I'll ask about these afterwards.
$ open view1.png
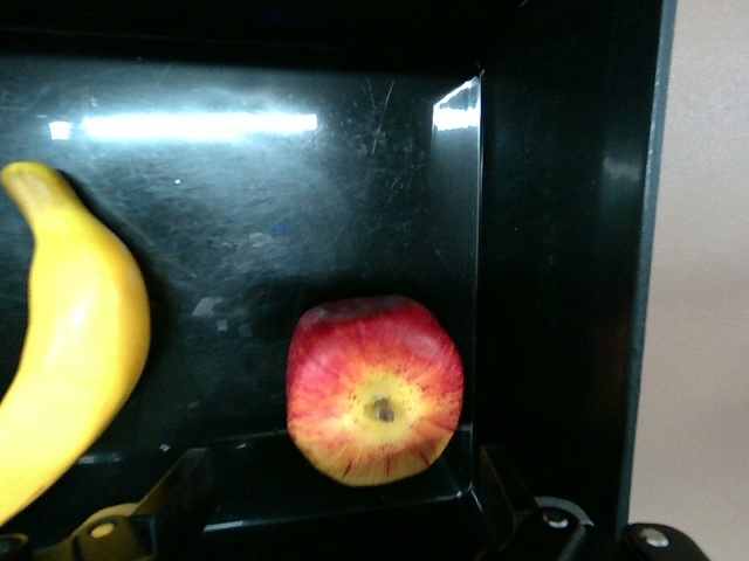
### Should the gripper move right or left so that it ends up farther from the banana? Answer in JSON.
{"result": "right"}

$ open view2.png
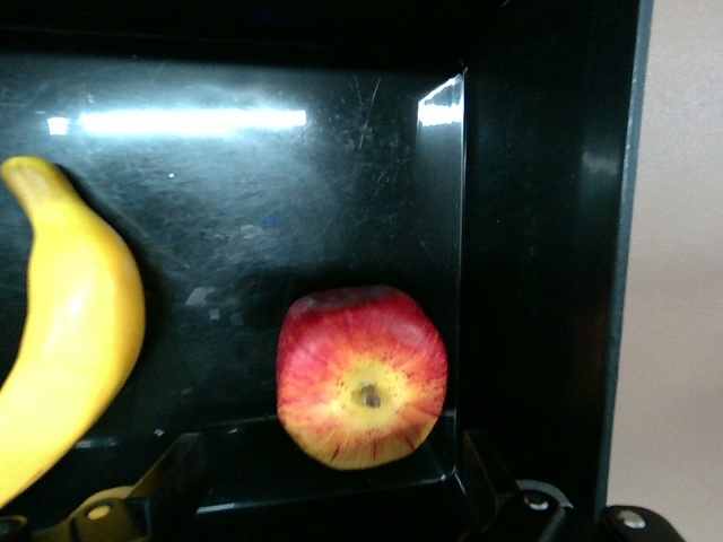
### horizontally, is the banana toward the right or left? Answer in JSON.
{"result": "left"}

